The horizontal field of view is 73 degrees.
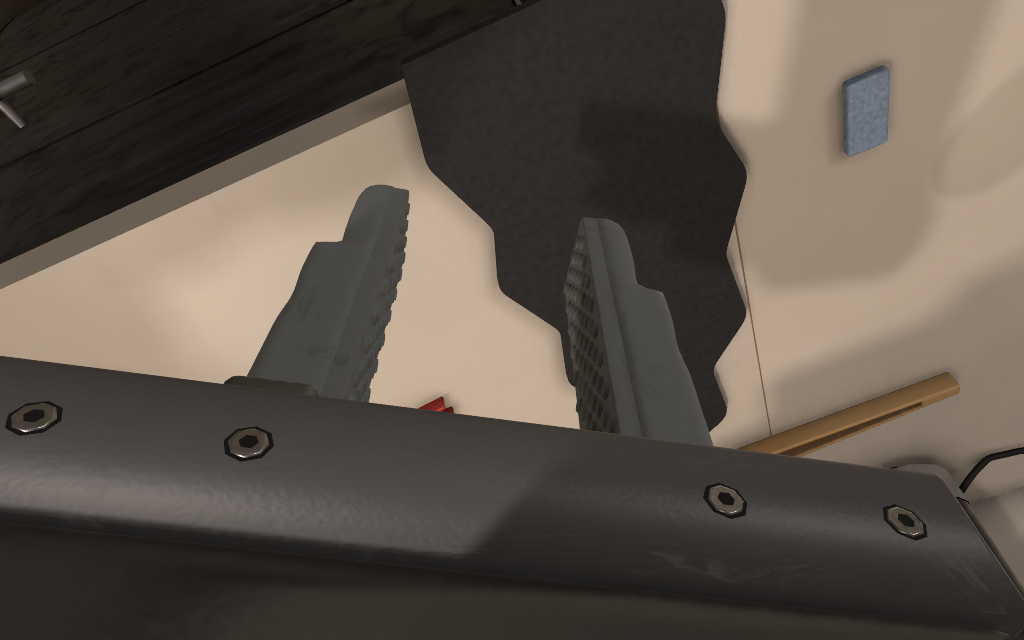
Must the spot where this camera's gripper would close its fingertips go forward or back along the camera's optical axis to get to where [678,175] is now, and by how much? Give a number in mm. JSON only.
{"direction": "forward", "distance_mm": 197}

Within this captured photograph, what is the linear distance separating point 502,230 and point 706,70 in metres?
0.126

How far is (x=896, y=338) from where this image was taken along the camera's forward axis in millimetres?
501

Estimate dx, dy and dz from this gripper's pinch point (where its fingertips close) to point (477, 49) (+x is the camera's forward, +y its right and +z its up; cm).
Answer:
(13.3, -1.0, 9.8)

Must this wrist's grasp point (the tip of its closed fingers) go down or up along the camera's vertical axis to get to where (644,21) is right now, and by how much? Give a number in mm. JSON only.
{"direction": "up", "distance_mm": 112}

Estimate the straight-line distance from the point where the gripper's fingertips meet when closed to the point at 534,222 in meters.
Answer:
0.204

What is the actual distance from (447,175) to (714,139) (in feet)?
0.448

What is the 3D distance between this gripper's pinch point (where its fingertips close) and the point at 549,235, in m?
0.211

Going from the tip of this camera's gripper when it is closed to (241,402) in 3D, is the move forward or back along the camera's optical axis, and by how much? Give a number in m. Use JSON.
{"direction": "back", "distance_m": 0.088}

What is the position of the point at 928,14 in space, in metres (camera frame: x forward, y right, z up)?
(0.331, 0.201, 0.147)

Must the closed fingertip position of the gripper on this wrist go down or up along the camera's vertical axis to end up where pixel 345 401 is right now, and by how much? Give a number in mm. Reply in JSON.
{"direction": "down", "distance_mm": 28}

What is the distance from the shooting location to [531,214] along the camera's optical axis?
0.359 metres

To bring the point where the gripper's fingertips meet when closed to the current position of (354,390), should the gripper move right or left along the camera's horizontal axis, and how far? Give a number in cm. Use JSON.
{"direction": "left", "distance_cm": 1.9}

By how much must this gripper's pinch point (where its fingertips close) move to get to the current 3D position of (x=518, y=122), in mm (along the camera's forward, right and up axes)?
(160, 8, 74)

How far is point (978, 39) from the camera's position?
346 mm

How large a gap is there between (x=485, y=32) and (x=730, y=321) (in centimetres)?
24.8

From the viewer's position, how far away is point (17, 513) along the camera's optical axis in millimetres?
60

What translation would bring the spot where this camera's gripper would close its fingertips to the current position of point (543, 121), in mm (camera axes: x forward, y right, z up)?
(162, 20, 75)

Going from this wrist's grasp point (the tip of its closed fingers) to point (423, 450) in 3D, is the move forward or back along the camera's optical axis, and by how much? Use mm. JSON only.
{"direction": "back", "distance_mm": 90}

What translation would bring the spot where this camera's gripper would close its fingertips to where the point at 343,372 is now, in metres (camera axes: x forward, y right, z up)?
(-0.062, -0.020, -0.027)
